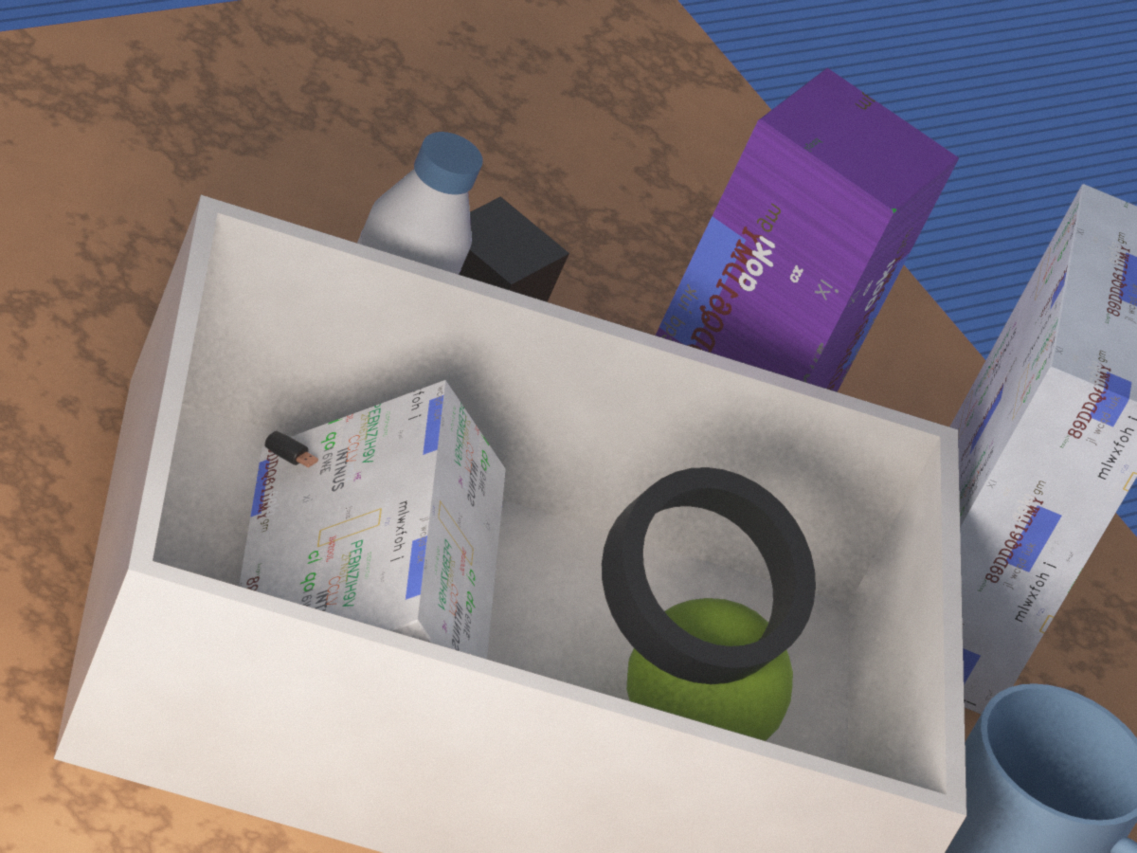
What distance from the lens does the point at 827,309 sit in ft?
6.959

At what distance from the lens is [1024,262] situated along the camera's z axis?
4048 mm

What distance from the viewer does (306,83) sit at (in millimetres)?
2334

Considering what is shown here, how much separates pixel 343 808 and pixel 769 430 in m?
0.310

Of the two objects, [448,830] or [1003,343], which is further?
[1003,343]

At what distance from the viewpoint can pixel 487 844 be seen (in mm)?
1936

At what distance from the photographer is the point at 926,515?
208.0 centimetres

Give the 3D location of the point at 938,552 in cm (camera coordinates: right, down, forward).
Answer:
(17.2, 5.8, 204.1)

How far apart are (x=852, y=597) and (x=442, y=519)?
295 millimetres

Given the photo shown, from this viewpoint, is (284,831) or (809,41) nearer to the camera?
(284,831)

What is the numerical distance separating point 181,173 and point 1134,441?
0.524 m

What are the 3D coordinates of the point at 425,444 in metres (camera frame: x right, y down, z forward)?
(-0.064, 0.008, 1.980)

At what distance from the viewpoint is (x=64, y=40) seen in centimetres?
228.9

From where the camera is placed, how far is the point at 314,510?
6.513ft

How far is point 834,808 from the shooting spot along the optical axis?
1.910 m

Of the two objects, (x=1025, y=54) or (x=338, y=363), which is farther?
(x=1025, y=54)

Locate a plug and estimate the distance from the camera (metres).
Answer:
(289, 449), 2.008 metres

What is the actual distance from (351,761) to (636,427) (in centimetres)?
27.6
